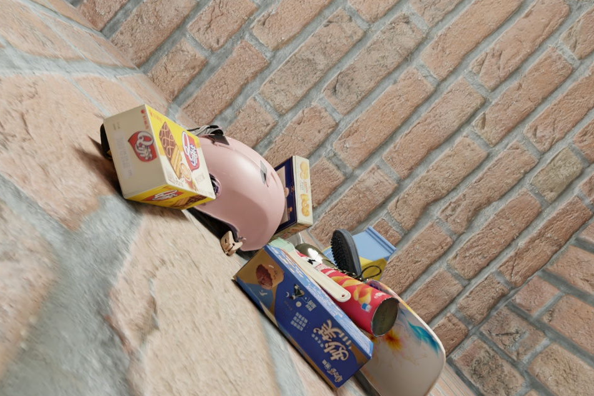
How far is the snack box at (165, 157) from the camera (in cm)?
80.8
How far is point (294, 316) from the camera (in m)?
0.80
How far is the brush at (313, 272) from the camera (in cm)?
97.0
